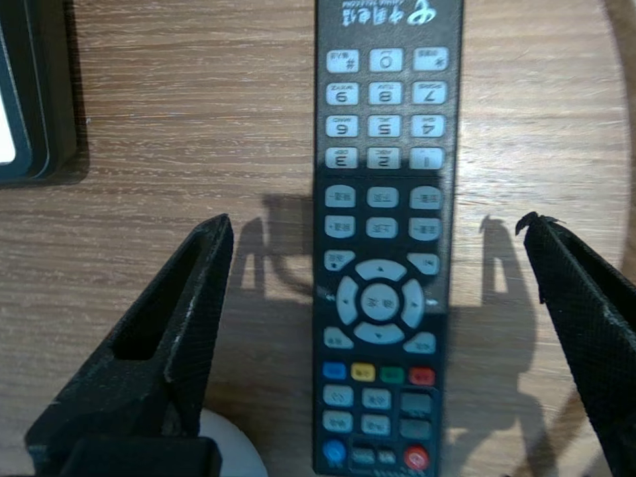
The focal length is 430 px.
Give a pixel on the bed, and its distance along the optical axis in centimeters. Bed not found.
At which pixel can you see a remote control, and how far away, in centimeters? (387, 126), 14.3 centimeters
Are the camera and the surface at (17, 315) separated by more than 40 centimeters? Answer yes or no. No.
